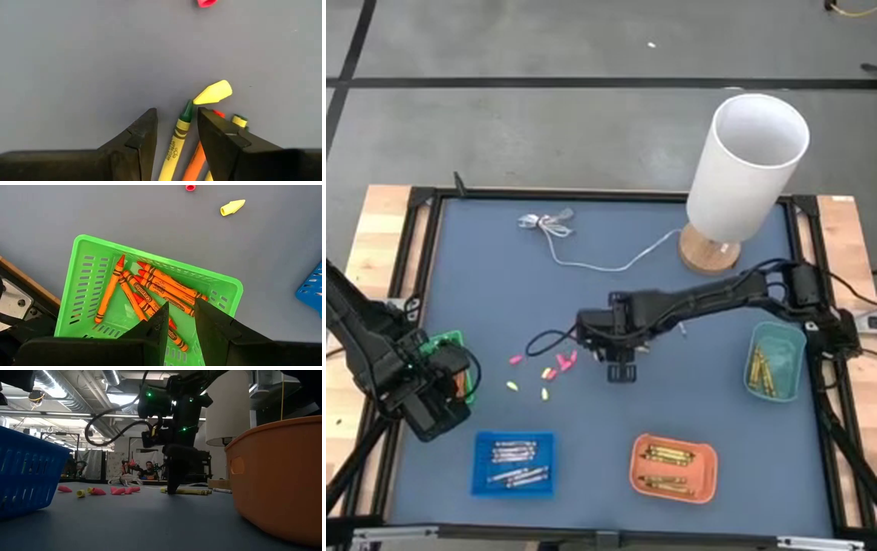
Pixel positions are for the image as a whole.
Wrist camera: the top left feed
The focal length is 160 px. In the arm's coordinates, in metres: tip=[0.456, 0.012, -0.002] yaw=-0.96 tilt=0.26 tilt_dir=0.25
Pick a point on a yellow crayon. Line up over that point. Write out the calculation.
Yellow crayon: at (176, 138)
Spot straight below the gripper: (176, 117)
Offset right in the picture ≈ -0.001 m
Offset up in the picture ≈ -0.013 m
Picture right, in the arm's axes = (cos(yaw), sin(yaw)) = (cos(-0.96), sin(-0.96)) = (0.574, -0.819)
Picture up, in the arm's axes = (-sin(yaw), cos(yaw)) = (0.819, 0.574)
Move = offset right × picture right + offset up × picture up = -0.001 × (0.574, -0.819) + (-0.013) × (0.819, 0.574) = (-0.011, -0.007) m
New position = tip + move = (0.456, 0.012) + (-0.011, -0.007) = (0.445, 0.005) m
Distance to move = √((-0.011)² + (-0.007)²) = 0.013 m
Lined up already (within 0.02 m)? 0.013 < 0.02, so yes
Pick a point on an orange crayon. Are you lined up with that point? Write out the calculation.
Orange crayon: at (192, 162)
Spot straight below the gripper: (176, 117)
Offset right in the picture ≈ 0.011 m
Offset up in the picture ≈ -0.032 m
Picture right, in the arm's axes = (cos(yaw), sin(yaw)) = (cos(-0.96), sin(-0.96)) = (0.574, -0.819)
Picture up, in the arm's axes = (-sin(yaw), cos(yaw)) = (0.819, 0.574)
Move = offset right × picture right + offset up × picture up = 0.011 × (0.574, -0.819) + (-0.032) × (0.819, 0.574) = (-0.020, -0.027) m
New position = tip + move = (0.456, 0.012) + (-0.020, -0.027) = (0.436, -0.015) m
Distance to move = √((-0.020)² + (-0.027)²) = 0.034 m
Lined up (within 0.02 m)? 0.034 ≥ 0.02, so no
